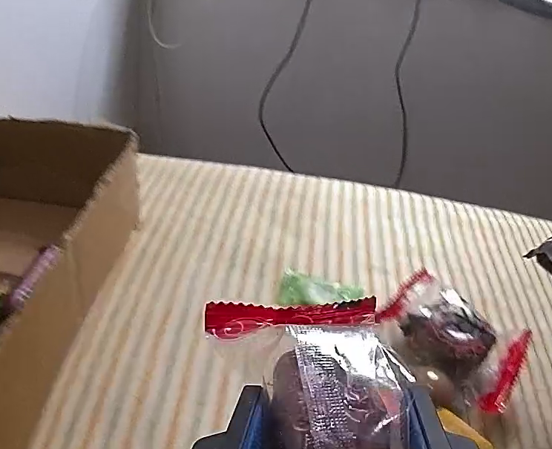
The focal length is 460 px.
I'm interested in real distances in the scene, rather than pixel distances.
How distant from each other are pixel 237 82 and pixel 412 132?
10.37 inches

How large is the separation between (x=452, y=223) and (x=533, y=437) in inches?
7.17

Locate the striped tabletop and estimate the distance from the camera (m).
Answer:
(211, 204), 0.319 m

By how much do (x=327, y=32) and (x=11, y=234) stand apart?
18.32 inches

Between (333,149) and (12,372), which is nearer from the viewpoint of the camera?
(12,372)

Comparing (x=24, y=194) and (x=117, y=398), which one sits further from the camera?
(x=24, y=194)

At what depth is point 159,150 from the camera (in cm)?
70.2

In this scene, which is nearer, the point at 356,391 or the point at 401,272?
the point at 356,391

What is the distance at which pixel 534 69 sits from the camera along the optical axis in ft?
1.826

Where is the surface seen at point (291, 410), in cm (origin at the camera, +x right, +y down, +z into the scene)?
(0.3, 4.3, 10.0)

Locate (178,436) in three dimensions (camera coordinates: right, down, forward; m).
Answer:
(-0.044, 0.089, 0.179)

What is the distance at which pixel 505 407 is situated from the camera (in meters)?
0.202

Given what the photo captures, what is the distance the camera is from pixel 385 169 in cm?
68.5

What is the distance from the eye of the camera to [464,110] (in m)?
0.613

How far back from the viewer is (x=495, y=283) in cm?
28.1

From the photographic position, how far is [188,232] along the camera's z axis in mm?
292

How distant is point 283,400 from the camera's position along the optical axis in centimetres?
10.4

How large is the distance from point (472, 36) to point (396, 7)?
113 millimetres
